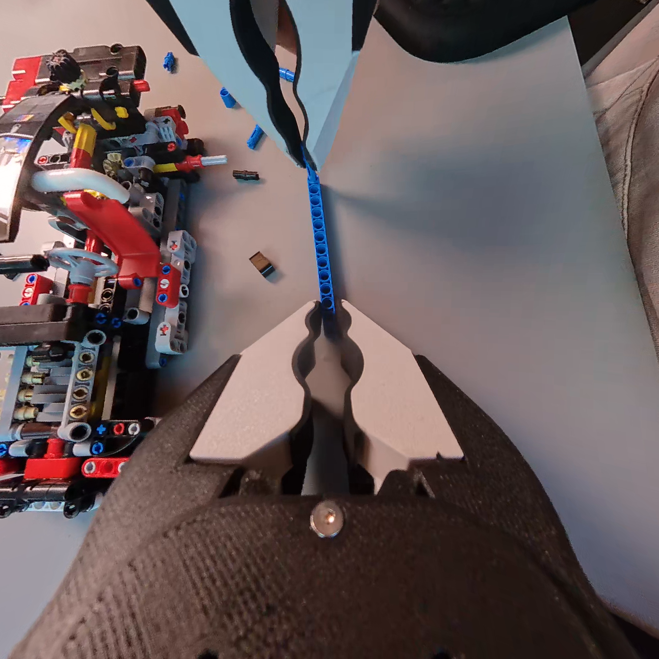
Question: Does the long blue beam at 320,235 fall at a range of less than 7 cm from the camera? Return a boolean.
Answer: False

Question: Judging from the image, how far is the spot at 646,225 from the spot at 527,412? Use a full sentence.
Answer: From the spot at 646,225 to the spot at 527,412 it is 10.7 cm.

Question: Length of the straight line joining the grey cushion at 627,178 and the long blue beam at 320,235? Use a full sentence.
Answer: The distance of the grey cushion at 627,178 from the long blue beam at 320,235 is about 16.8 cm.

Question: Has the spot at 15,231 got more than 5.4 cm of space between it and the camera? Return a boolean.
Answer: True

Question: Estimate, in the real 3D scene, the distance from the spot at 518,211 to the spot at 629,478. Use a full sentence.
Answer: As the crow flies, the spot at 518,211 to the spot at 629,478 is 14.1 cm.

Question: Looking at this photo, what's the depth of the spot at 629,478? Use a full sentence.
Answer: The distance between the lens and the spot at 629,478 is 12.4 cm.

Question: Find the depth of the spot at 646,225. Use a full sentence.
Answer: Along the camera's viewing axis, the spot at 646,225 is 13.4 cm out.

Question: Checking: how far is the grey cushion at 627,178 from my camera right now? Use a full sentence.
Answer: From the viewpoint of this photo, the grey cushion at 627,178 is 14.8 cm away.

